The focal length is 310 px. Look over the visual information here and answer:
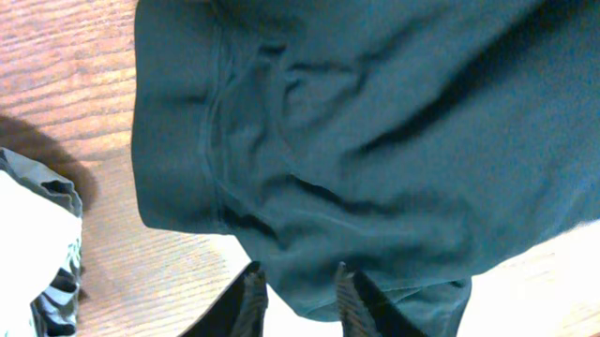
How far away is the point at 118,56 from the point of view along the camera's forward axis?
237mm

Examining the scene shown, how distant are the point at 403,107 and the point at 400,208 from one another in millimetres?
95

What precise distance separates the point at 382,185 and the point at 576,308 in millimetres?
279

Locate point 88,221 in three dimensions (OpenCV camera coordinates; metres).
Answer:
(-0.185, 0.046, 0.262)

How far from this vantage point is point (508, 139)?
288 millimetres

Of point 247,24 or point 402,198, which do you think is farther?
point 402,198

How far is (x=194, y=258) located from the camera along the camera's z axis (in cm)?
28.0

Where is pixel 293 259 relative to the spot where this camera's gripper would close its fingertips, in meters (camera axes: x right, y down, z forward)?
(-0.007, 0.053, 0.195)

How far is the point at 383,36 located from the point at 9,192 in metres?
0.298

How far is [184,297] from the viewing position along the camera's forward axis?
11.30 inches

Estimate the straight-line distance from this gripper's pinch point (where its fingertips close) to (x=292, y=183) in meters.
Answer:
0.181

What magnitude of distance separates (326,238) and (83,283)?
0.225 m

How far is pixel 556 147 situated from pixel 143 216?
395 mm

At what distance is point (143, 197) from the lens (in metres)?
0.263

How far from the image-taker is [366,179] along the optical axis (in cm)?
28.1

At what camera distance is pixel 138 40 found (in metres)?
0.236

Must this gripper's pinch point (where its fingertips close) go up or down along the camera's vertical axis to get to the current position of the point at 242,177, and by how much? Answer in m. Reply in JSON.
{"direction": "up", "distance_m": 0.026}

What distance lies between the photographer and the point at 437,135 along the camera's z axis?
11.02 inches

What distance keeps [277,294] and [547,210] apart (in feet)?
0.944

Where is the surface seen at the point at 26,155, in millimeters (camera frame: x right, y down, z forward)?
(-224, -10, 245)

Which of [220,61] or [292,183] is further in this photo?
[292,183]

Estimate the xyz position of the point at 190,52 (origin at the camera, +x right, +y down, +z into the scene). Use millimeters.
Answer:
(-89, -93, 242)

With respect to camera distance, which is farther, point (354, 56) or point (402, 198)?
point (402, 198)

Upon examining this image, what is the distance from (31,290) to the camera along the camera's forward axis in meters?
0.204

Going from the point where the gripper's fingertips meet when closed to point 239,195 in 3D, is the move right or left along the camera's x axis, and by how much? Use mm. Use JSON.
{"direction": "left", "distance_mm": 55}
